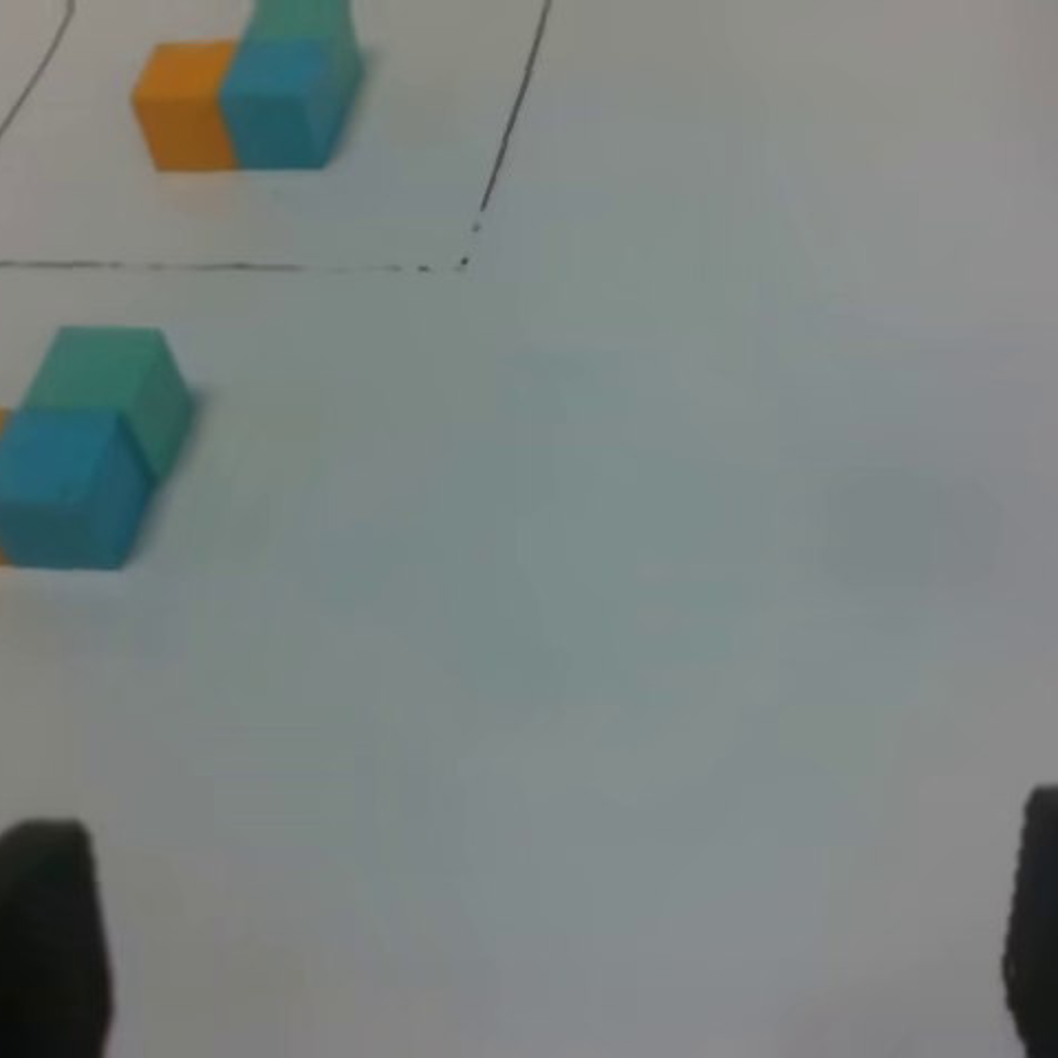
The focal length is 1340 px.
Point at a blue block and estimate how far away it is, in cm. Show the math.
Pixel: (62, 490)
Edge pixels: (62, 411), (62, 567)
Size in the image = 567 - 411 = 156 px
Real size ~ 5.2 cm
Distance = focal length * real size / size in the image = 1340 * 5.2 / 156 = 44.7 cm
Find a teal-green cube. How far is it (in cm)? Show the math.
Pixel: (111, 369)
Edge pixels: (54, 347), (188, 423)
Size in the image = sqrt((188 - 54)**2 + (423 - 347)**2) = 154 px
Real size ~ 5.1 cm
Distance = focal length * real size / size in the image = 1340 * 5.1 / 154 = 44.4 cm
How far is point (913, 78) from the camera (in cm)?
56.5
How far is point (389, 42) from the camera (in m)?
0.631
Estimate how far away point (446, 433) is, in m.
0.469
